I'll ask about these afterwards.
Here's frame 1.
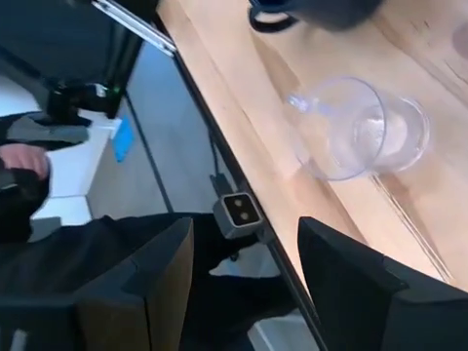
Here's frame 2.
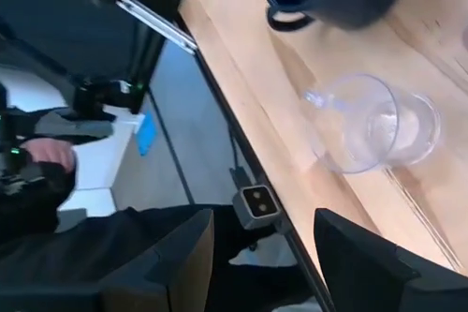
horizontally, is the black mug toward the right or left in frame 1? Right.
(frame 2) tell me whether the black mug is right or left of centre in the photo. Right.
